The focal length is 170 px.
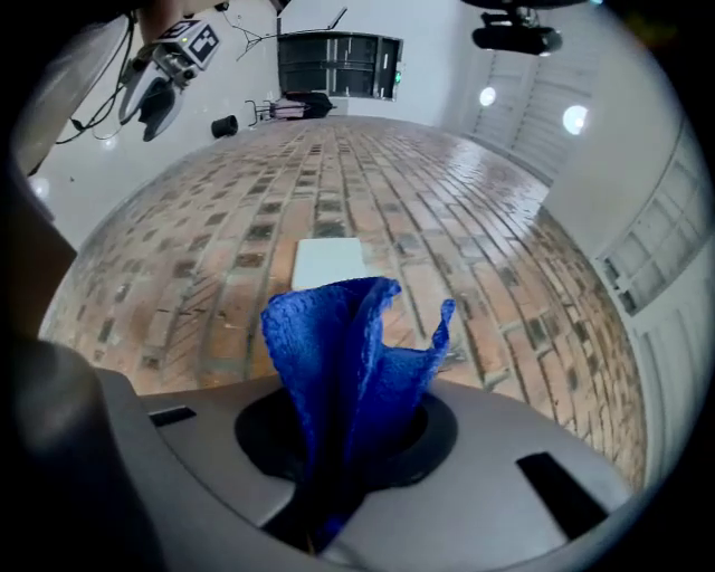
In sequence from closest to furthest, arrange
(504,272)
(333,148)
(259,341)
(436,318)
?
(259,341) < (436,318) < (504,272) < (333,148)

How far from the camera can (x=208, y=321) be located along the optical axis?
160mm

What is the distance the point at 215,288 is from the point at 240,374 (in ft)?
0.409

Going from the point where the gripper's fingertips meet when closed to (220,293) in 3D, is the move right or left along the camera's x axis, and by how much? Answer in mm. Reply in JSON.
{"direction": "left", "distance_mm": 173}

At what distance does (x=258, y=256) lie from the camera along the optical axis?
0.740 ft

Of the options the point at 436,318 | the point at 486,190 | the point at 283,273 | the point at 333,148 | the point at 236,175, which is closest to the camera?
the point at 436,318

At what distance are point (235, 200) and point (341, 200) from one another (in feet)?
0.845

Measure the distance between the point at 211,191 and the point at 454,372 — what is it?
67.6cm

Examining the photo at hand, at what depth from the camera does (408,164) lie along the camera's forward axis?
1.725ft

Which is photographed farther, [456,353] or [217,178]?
[217,178]

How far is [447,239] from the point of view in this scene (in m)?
0.282

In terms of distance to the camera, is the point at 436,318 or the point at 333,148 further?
the point at 333,148

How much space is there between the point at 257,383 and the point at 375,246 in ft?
0.749

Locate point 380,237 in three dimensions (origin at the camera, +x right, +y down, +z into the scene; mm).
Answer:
(36, -75, 268)

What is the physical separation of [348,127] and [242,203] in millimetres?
1343

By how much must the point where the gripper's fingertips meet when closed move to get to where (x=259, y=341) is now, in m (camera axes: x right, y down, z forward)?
(-0.096, 0.008, 0.050)

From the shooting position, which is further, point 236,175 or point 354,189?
point 236,175

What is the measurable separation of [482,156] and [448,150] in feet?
1.662

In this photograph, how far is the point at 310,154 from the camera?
1.781 ft

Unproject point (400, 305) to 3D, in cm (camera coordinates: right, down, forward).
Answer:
(5.0, 2.7, 19.8)

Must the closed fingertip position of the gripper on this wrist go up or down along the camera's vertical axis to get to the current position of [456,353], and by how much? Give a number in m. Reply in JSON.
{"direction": "down", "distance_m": 0.026}

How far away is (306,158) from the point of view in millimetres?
514

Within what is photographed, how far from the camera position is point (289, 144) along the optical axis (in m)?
0.669

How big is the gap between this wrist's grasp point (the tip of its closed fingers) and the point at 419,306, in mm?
125

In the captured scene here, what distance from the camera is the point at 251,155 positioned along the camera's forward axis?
570 millimetres

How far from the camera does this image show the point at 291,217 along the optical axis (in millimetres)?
287

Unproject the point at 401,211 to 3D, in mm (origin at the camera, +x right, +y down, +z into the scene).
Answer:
(87, -145, 321)
